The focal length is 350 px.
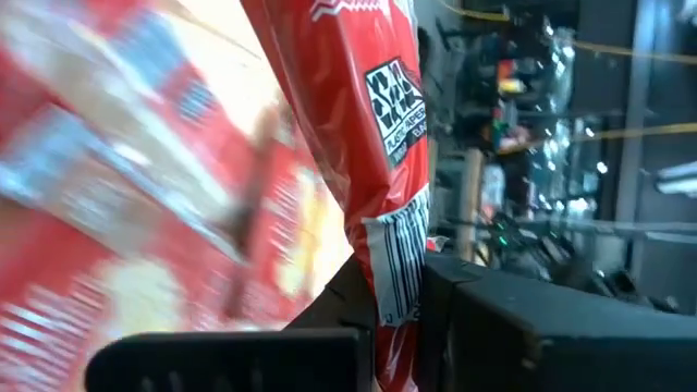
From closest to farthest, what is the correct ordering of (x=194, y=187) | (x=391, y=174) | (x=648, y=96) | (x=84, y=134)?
(x=391, y=174) → (x=84, y=134) → (x=194, y=187) → (x=648, y=96)

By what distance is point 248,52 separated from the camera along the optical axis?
265mm

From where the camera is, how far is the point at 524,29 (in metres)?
3.377

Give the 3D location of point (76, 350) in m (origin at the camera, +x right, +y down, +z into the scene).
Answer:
(-0.122, 0.067, 0.155)

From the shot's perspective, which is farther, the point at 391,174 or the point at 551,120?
the point at 551,120

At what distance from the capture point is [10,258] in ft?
0.428

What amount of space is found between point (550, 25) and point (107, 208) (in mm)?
4115

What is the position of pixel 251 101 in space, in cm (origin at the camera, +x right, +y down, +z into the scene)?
(-7.7, -7.5, 27.0)

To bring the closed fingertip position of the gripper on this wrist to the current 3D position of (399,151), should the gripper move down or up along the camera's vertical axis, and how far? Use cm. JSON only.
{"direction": "up", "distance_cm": 2.9}

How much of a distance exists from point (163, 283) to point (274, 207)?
0.124m

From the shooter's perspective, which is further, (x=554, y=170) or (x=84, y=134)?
(x=554, y=170)

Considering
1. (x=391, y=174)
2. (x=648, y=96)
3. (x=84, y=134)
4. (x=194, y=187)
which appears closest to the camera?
(x=391, y=174)

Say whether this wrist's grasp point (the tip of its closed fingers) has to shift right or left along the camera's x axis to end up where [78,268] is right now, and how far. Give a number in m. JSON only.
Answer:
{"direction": "left", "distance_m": 0.131}

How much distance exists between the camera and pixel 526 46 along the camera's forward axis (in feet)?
11.020

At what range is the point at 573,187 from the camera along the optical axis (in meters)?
3.278

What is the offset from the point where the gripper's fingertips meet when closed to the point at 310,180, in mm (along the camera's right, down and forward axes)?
(-53, -39, 261)

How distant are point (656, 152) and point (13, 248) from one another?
422.9cm

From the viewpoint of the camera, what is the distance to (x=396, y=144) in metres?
0.074

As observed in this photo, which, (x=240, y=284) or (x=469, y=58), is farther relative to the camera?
(x=469, y=58)

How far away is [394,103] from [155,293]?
0.599 feet

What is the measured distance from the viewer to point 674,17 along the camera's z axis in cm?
321.9

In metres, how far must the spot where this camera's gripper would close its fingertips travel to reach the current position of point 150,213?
0.142

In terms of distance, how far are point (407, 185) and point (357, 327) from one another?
32mm

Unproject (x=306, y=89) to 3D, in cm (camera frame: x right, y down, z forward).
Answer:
(-0.9, -2.1, 6.7)

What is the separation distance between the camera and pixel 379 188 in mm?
71

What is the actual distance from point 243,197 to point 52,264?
13.2 cm

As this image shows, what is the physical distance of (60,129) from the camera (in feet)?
0.472
